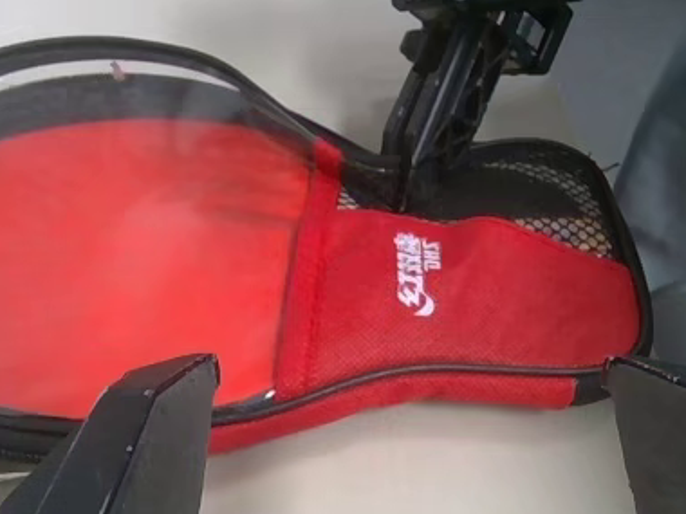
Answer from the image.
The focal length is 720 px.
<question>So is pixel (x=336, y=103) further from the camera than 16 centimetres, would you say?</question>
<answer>yes</answer>
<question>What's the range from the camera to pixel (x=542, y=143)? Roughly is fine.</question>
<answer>29 centimetres</answer>
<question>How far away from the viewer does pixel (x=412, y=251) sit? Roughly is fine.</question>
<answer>25 centimetres</answer>
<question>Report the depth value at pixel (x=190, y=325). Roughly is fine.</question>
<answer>23 centimetres</answer>
